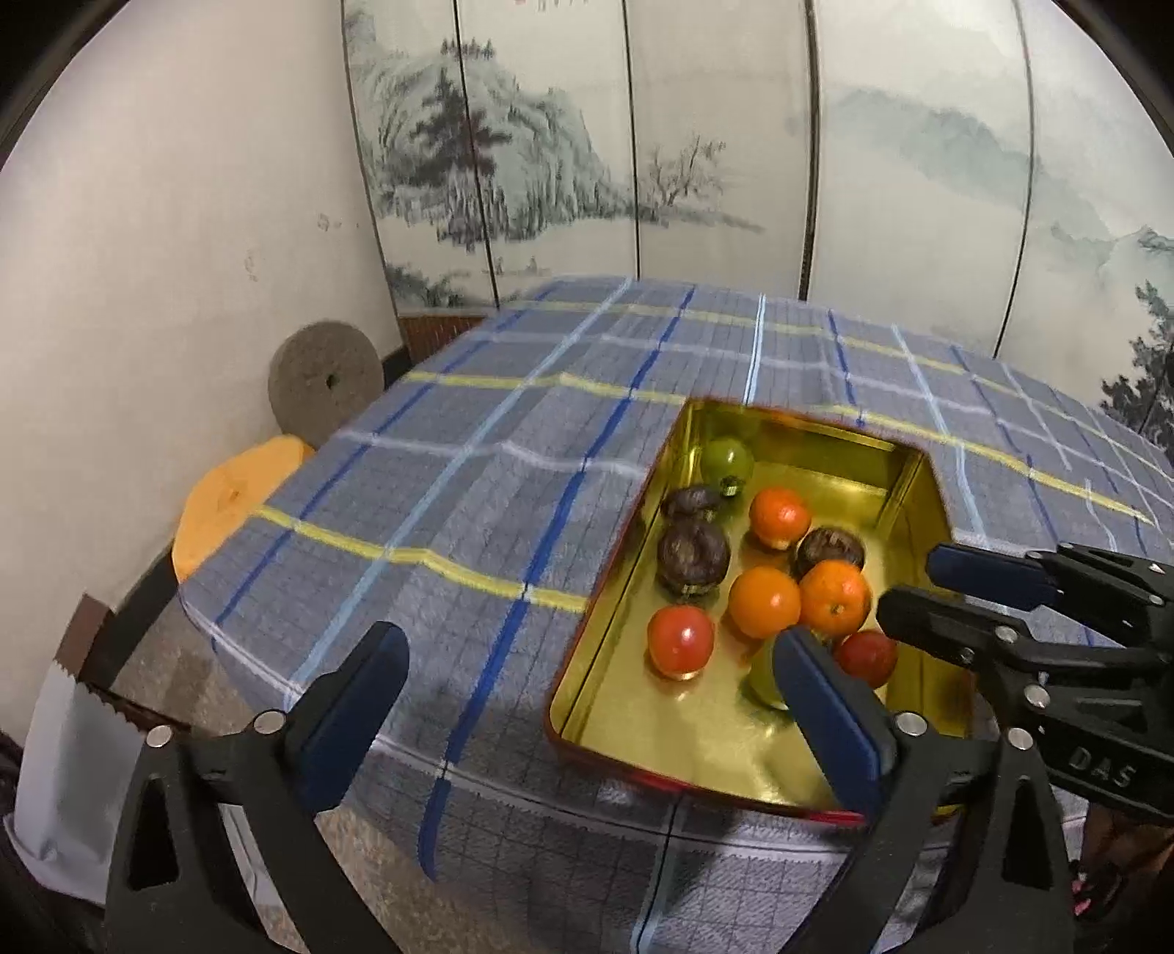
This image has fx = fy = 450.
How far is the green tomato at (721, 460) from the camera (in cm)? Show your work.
Actual size ≈ 3.5 cm
Endpoints: (704, 446), (747, 480)
Size in the image = √((747 − 704)² + (480 − 446)²) = 55 px
Depth = focal length × actual size / size in the image = 450 × 3.5 / 55 = 28.6 cm
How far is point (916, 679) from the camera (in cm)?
18.0
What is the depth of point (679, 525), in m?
0.24
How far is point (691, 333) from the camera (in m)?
0.49
